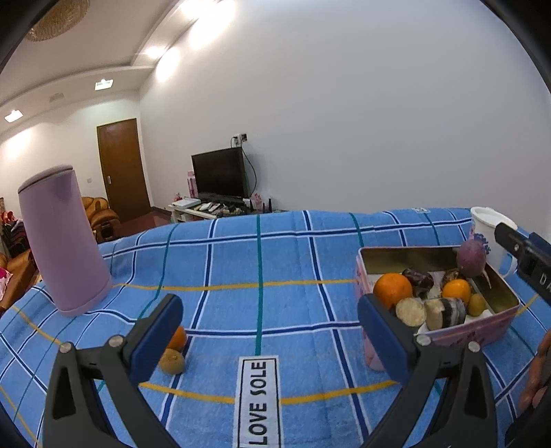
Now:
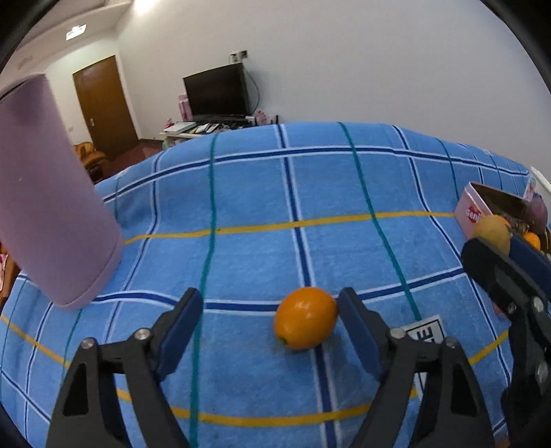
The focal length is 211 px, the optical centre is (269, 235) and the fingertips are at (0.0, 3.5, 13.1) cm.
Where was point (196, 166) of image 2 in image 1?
[159, 245]
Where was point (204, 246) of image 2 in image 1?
[153, 295]
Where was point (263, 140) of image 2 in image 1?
[200, 231]
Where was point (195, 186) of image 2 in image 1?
[156, 259]
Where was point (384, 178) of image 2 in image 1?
[279, 256]
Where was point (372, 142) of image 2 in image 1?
[276, 229]
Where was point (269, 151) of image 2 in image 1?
[201, 239]
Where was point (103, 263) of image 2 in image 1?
[96, 293]
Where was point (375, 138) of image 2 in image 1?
[280, 225]
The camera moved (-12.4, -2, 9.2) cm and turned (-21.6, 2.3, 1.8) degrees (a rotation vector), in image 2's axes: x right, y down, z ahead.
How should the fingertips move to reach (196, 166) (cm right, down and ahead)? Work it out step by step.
Match in image 1: (159, 245)
Lens distortion: too large to triangulate
Estimated depth: about 21.4 cm
Right of the camera: about -8.1 cm
Down from the camera: about -7.7 cm
From the fingertips = (right, down, depth) - fingertips = (-8.1, -7.7, 21.4) - (0.0, 3.5, 13.1) = (-8.1, -11.2, 8.3) cm
Between the fingers? no
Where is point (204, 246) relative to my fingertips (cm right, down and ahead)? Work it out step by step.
Match in image 1: (153, 295)
Lens distortion: too large to triangulate
Estimated depth: about 18.5 cm
Right of the camera: about -5.9 cm
Down from the camera: about 1.0 cm
From the fingertips = (right, down, depth) - fingertips = (-5.9, 1.0, 18.5) - (0.0, 3.5, 13.1) = (-5.9, -2.5, 5.4) cm
Between the fingers? no
